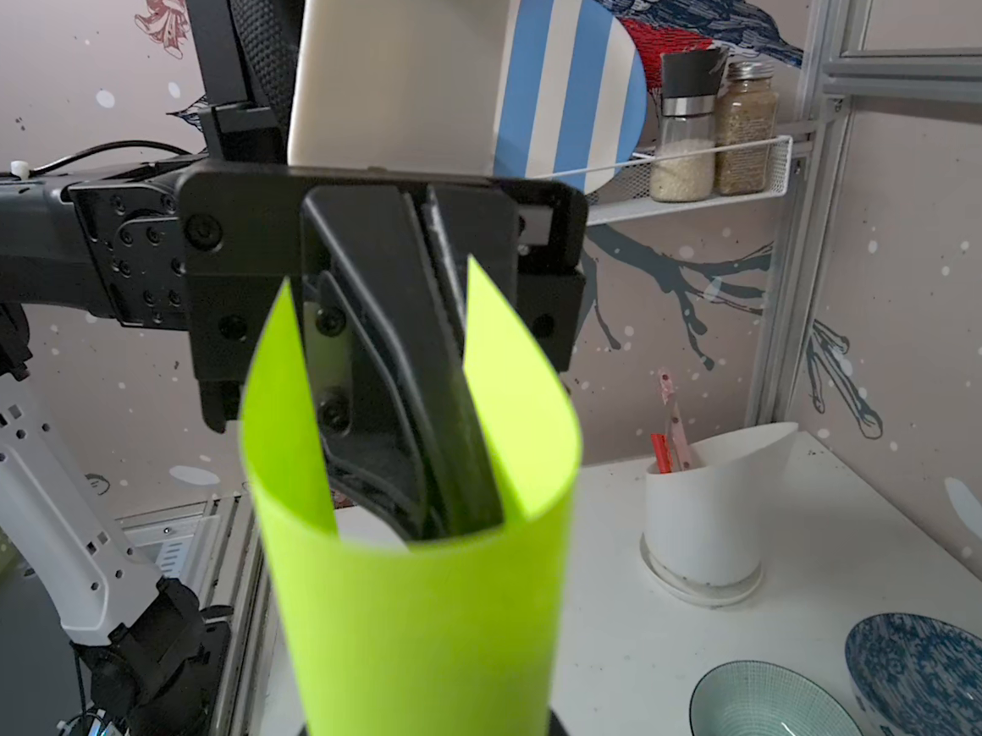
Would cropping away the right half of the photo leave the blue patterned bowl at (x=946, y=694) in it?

No

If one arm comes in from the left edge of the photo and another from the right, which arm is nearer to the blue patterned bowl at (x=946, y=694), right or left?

Right

